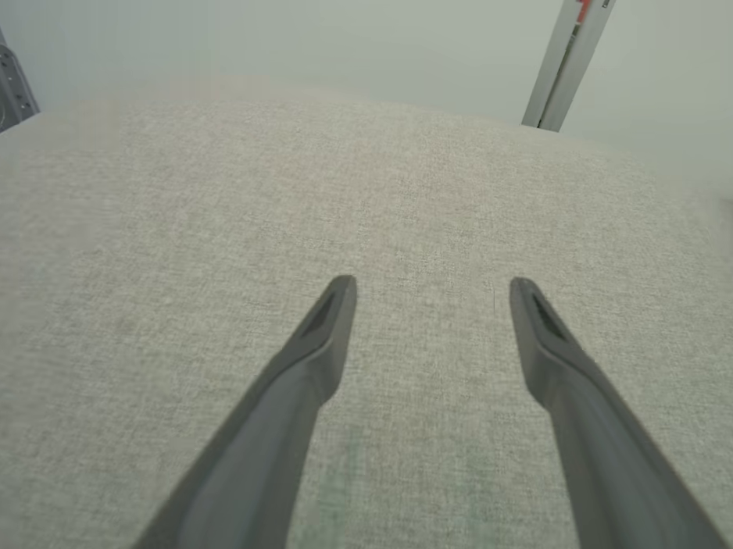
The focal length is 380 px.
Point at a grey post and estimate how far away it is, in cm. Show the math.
Position in the image: (568, 62)
Endpoints: (545, 52), (586, 69)
Size in the image = √((586 − 545)² + (69 − 52)²) = 44 px
True size ≈ 7.8 cm
Depth = focal length × true size / size in the image = 380 × 7.8 / 44 = 67.4 cm
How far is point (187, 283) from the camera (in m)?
0.180
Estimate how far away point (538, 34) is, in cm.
61.2
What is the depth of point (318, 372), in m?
0.079
